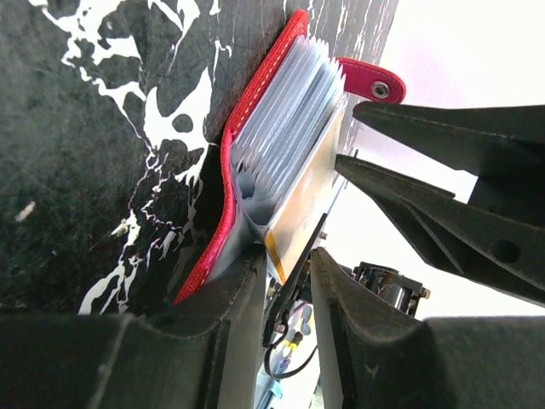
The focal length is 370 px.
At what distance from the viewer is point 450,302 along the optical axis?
30.04 inches

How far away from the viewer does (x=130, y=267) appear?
9.4cm

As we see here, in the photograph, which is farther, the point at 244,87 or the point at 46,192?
the point at 244,87

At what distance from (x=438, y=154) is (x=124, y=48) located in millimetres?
147

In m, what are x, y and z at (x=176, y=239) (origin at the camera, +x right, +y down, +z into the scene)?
(-0.029, 0.010, 0.112)

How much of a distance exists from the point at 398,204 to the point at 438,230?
2.0 centimetres

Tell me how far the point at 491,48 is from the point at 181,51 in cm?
54.2

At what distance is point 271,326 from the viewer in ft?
1.310

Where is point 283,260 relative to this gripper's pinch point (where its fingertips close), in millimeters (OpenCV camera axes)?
(-1, 5, 7)

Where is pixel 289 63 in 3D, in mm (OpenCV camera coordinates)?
(6, -51, 135)

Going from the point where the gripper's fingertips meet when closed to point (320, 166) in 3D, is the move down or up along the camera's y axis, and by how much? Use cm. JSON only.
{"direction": "up", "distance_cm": 3.4}

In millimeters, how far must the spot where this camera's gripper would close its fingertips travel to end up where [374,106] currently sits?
76

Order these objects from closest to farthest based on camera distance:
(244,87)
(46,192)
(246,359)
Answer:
(46,192) < (246,359) < (244,87)

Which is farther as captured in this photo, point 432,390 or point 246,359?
point 246,359

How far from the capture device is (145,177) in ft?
0.283

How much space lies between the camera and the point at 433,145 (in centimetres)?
16.3

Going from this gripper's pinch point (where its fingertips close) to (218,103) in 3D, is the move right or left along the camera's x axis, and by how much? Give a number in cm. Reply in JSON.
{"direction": "left", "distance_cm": 2.1}

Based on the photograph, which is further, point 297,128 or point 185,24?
point 297,128

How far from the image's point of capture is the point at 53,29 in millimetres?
52

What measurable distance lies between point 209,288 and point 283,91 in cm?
7.4

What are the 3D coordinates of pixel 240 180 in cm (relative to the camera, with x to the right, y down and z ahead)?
(-1.0, -0.8, 12.3)

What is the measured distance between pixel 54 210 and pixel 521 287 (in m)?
0.159

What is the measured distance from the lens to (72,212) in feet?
0.225

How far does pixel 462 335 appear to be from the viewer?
3.2cm

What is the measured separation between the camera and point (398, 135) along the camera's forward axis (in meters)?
0.168

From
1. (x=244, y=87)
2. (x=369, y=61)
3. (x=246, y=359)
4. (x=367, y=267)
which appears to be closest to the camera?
(x=246, y=359)
